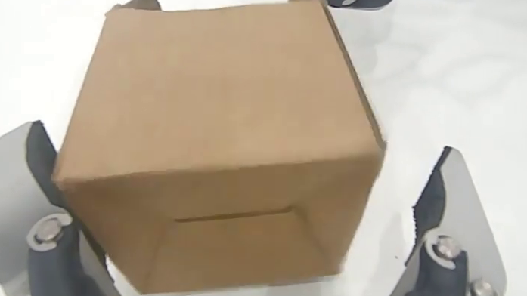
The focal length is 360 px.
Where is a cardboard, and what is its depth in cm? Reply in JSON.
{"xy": [223, 149], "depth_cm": 8.5}
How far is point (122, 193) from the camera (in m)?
0.09
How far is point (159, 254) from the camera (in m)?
0.11
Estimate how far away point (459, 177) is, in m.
0.10
